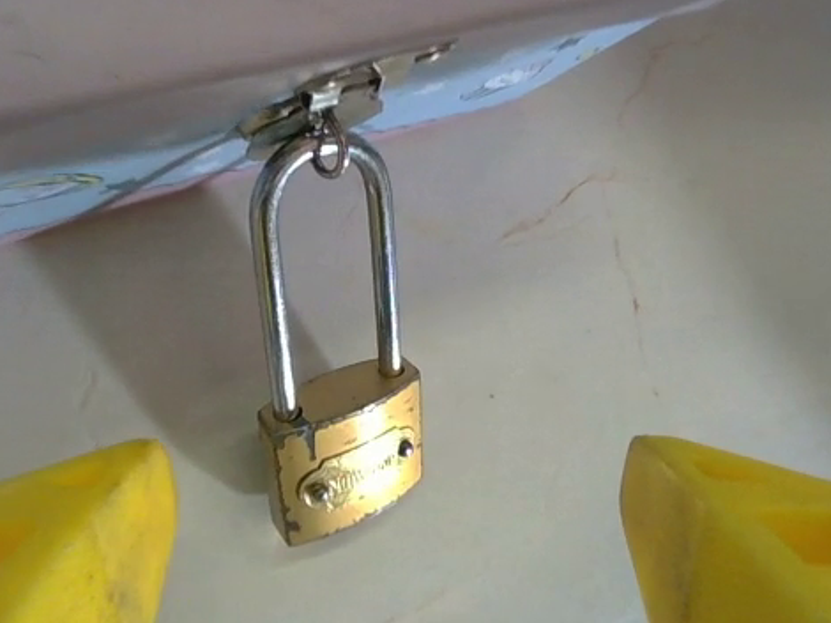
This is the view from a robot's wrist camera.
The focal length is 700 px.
In a straight line, how far is the silver shackle seen at x=304, y=149 from the fingertips? Approximately 0.047 m
Please find the distance between the padlock seen at x=340, y=436 and the gripper's fingertips. Approximately 0.027 m
